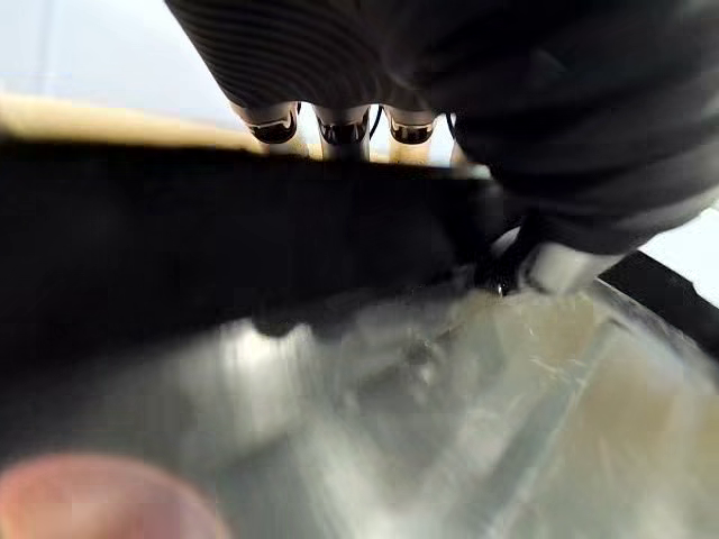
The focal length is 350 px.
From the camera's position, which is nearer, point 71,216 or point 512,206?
point 71,216

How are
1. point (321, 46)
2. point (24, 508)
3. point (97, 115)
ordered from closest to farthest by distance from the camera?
point (321, 46)
point (24, 508)
point (97, 115)

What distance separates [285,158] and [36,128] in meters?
0.16

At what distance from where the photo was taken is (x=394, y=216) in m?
0.11

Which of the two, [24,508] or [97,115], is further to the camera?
[97,115]

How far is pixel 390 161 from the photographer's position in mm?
114

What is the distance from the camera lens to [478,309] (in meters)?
0.16

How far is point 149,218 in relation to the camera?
2.90 inches

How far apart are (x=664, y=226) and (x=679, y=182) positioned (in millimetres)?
14

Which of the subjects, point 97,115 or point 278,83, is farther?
point 97,115

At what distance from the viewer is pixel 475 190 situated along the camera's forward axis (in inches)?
4.90

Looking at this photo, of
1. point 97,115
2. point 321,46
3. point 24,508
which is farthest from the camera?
point 97,115

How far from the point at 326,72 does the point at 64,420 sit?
116 mm

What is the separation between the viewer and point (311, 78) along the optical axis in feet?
0.24

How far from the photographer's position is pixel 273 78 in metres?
0.08

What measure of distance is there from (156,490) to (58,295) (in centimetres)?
9.1

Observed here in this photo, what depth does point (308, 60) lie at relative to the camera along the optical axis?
0.07 metres

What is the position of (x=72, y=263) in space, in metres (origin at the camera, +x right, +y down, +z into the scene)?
(-0.057, -0.005, 0.068)

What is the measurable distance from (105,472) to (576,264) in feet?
0.53

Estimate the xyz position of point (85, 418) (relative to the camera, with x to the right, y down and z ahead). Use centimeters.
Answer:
(-8.4, 3.8, 10.5)

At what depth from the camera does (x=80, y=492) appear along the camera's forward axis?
0.11m

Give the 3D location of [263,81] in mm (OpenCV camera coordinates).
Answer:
(-23, -46, 78)

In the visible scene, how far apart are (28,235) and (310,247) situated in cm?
5.6
